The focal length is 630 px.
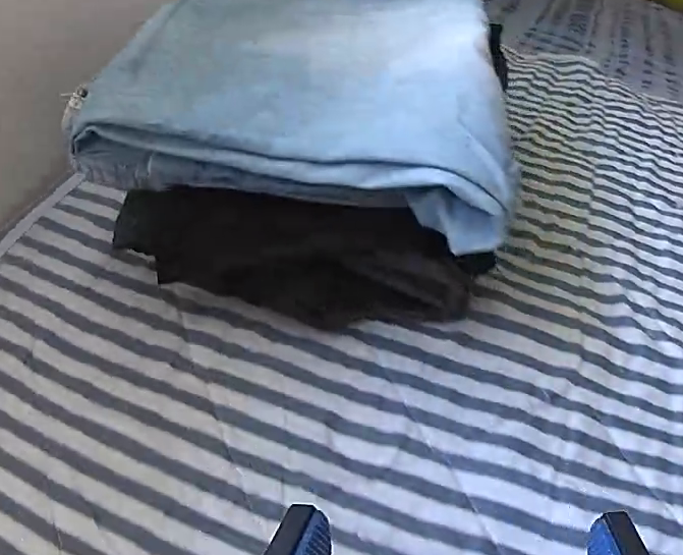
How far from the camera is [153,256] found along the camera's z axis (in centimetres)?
47.0

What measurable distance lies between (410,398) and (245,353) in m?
0.110

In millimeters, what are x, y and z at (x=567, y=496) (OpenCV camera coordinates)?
(128, 125, 329)

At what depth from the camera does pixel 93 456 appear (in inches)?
13.31

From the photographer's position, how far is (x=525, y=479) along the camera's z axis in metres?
0.336

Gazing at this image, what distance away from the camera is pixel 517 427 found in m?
0.364

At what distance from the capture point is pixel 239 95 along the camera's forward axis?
0.402 m

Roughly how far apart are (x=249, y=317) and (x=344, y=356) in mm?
72

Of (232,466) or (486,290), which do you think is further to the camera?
(486,290)

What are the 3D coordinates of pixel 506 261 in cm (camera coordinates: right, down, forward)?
(13.2, -1.4, 49.6)

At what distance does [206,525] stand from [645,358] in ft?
1.050

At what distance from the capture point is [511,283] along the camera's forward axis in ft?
1.547

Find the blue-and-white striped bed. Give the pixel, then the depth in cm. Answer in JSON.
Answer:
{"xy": [560, 376], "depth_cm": 39.9}

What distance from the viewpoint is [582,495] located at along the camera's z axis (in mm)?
329

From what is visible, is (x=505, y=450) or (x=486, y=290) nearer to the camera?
(x=505, y=450)

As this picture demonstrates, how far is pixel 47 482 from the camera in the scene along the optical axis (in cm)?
32.4

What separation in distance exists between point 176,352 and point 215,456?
0.286ft
